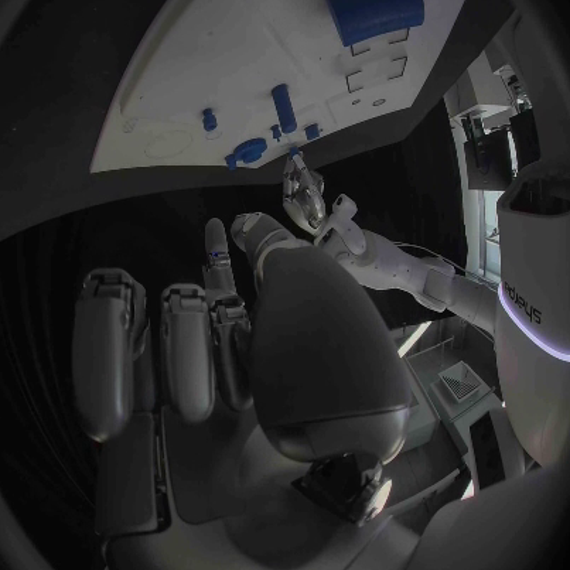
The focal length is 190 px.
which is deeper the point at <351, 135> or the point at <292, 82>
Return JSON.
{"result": "point at <351, 135>"}

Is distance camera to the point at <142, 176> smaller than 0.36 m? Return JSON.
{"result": true}

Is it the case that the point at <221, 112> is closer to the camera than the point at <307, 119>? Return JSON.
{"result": true}

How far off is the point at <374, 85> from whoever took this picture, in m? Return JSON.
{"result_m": 0.18}

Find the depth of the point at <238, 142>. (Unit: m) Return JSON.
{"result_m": 0.26}

